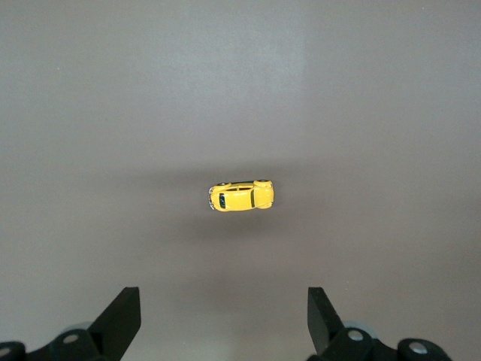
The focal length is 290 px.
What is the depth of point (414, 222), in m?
0.531
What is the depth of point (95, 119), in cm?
46.8
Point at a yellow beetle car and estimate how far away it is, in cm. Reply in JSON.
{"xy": [236, 195], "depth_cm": 46.8}
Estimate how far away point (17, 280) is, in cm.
52.6
